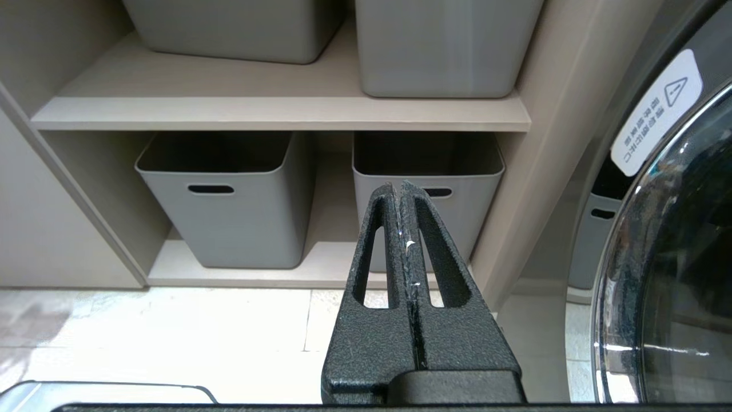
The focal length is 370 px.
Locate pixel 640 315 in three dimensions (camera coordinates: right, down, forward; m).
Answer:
(0.250, 0.100, 0.331)

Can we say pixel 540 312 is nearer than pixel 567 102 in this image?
No

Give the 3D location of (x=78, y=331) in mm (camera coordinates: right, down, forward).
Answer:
(-601, 266, 772)

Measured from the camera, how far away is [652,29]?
326 mm

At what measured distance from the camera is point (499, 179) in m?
0.63

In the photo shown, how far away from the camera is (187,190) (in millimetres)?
642

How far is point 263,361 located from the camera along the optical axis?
28.80 inches

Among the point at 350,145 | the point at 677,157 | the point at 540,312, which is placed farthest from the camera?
the point at 350,145

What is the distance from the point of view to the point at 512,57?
508 millimetres

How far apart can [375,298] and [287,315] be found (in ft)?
0.64

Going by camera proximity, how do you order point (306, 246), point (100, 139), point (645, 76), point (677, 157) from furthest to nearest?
point (306, 246)
point (100, 139)
point (645, 76)
point (677, 157)

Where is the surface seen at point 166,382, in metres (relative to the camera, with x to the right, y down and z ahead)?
(-0.378, 0.339, 0.700)

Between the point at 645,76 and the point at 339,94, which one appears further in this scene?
the point at 339,94

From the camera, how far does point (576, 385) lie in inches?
15.10

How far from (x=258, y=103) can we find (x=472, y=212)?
41.1 centimetres

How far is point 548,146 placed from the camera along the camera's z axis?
0.49 metres

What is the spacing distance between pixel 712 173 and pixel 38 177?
826 millimetres

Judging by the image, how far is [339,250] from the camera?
87.9 cm

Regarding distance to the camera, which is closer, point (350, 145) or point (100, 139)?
point (100, 139)

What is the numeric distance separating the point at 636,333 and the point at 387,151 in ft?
2.02

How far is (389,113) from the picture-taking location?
541mm

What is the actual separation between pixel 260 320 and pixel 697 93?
775 mm

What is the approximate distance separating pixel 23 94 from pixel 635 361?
2.654 feet
